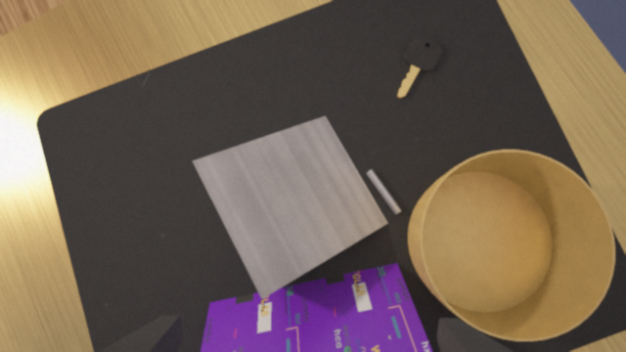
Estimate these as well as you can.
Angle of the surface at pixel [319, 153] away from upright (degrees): 60
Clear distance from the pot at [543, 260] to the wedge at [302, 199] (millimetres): 14
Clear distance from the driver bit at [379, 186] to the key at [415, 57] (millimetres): 57
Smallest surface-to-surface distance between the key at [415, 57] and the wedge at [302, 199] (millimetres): 53
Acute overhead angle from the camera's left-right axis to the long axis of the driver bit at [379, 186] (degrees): 56
